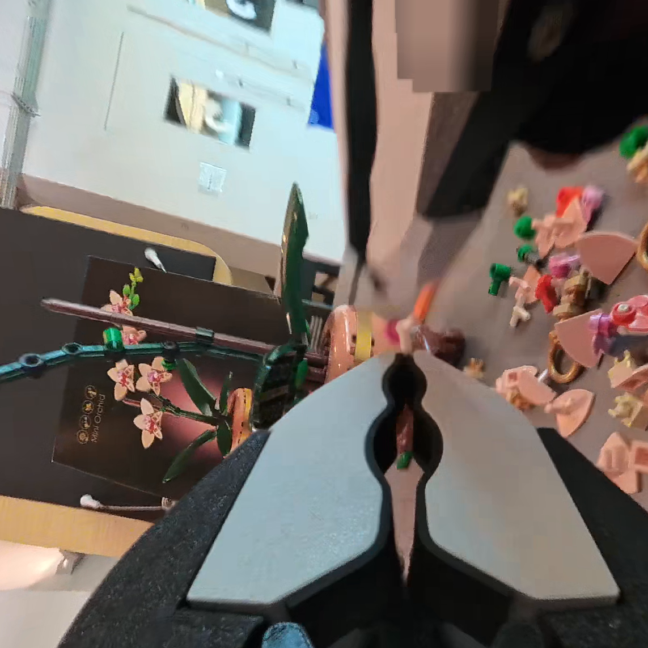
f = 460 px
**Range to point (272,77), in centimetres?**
Looks like 507.7 cm.

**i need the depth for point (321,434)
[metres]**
I'd say 0.093 m.

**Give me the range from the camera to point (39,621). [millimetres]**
Maybe 4391 mm.

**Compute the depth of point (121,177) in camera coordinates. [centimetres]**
It's roughly 483.9 cm from the lens.

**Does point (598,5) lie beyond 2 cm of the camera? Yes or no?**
yes

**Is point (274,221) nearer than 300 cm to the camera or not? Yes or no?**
no

